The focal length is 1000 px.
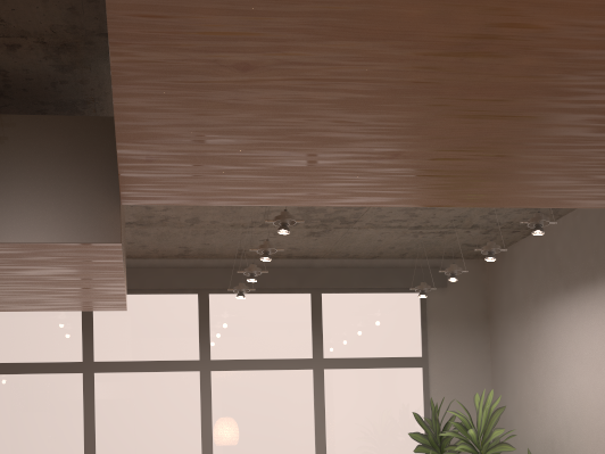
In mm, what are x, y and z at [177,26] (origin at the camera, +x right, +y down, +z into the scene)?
(-325, -512, 2739)

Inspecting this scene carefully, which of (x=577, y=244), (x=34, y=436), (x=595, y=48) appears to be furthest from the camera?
(x=34, y=436)

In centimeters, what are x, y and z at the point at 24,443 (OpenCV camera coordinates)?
(-239, 184, 842)

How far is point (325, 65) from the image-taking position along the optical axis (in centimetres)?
303

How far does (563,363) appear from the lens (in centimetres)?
769

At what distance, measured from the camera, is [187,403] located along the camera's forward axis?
8.72 metres

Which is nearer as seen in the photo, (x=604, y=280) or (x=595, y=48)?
(x=595, y=48)

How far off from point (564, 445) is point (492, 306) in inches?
75.8

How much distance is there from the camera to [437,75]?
314cm

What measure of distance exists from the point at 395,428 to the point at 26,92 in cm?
521

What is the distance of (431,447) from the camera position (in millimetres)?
8639

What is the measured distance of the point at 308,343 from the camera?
9.02m

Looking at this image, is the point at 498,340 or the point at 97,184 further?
the point at 498,340

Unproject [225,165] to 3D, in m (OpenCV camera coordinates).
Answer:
(-0.30, -0.23, 4.00)

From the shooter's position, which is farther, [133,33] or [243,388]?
[243,388]

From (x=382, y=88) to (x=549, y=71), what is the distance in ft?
1.65

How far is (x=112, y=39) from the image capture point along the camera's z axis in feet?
9.19

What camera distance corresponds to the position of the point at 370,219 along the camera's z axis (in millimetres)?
7702

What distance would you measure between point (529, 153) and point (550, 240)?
13.8ft

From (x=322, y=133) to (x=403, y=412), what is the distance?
5.78m

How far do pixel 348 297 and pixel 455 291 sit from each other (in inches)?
40.0

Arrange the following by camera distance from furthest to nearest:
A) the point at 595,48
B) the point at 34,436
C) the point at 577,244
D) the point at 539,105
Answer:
the point at 34,436
the point at 577,244
the point at 539,105
the point at 595,48

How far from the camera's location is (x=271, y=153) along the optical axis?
12.7 ft
